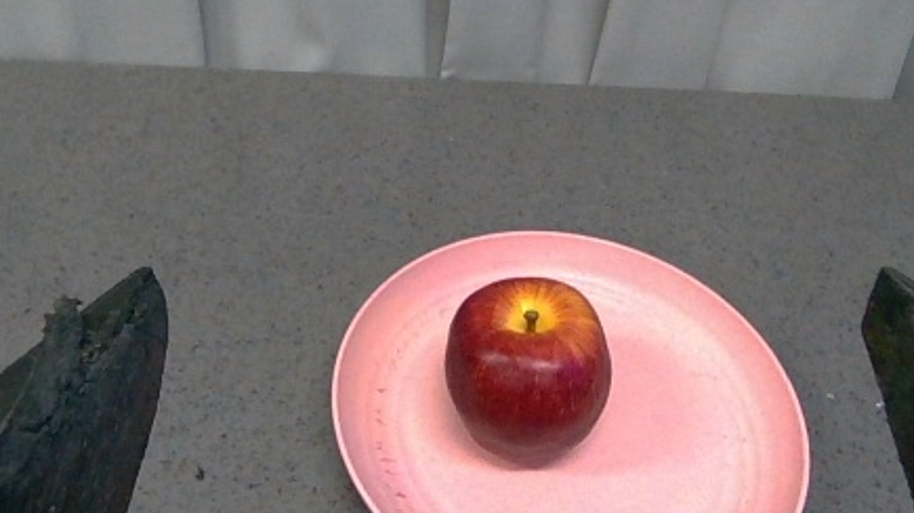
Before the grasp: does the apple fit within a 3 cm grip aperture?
no

